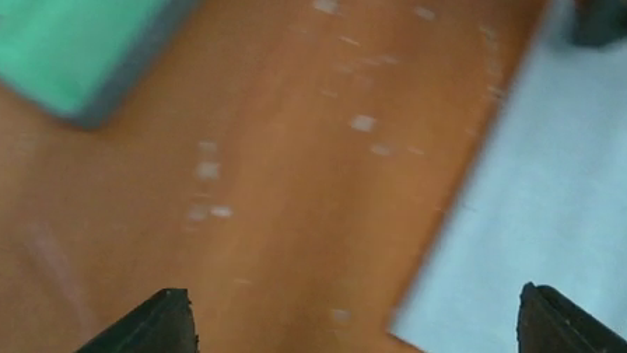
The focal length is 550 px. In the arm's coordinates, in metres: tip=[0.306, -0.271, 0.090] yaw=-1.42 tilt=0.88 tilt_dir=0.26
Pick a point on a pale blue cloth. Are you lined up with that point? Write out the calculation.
Pale blue cloth: pixel (598, 194)
Spot straight below the gripper: (389, 348)
Gap right in the picture ≈ 0.070 m
Gap up in the picture ≈ 0.047 m
Picture right, in the arm's axes = (cos(yaw), sin(yaw)) = (cos(-1.42), sin(-1.42)) = (0.150, -0.989)
Picture up, in the arm's axes = (-sin(yaw), cos(yaw)) = (0.989, 0.150)
Move = gap right * picture right + gap up * picture up = 0.070 * (0.150, -0.989) + 0.047 * (0.989, 0.150) = (0.057, -0.062) m
Goal = tip + move = (0.306, -0.271) + (0.057, -0.062) = (0.363, -0.333) m
Length of the move = sqrt(0.057^2 + (-0.062)^2) = 0.084 m
Lined up (within 0.02 m)? 0.084 >= 0.02, so no
